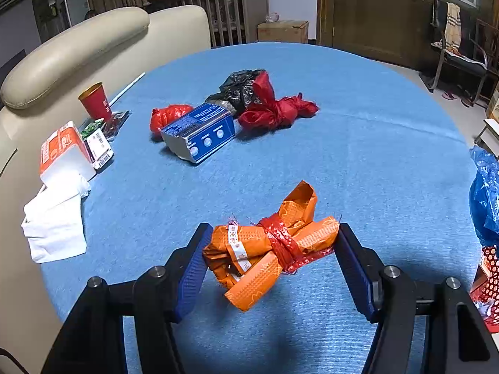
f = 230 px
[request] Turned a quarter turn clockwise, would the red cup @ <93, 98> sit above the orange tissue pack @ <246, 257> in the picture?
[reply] Yes.
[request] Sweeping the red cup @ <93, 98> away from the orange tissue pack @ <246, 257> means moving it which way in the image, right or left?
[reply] Left.
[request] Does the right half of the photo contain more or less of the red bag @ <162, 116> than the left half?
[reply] Less.
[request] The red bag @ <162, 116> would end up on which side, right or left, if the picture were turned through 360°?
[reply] Left.
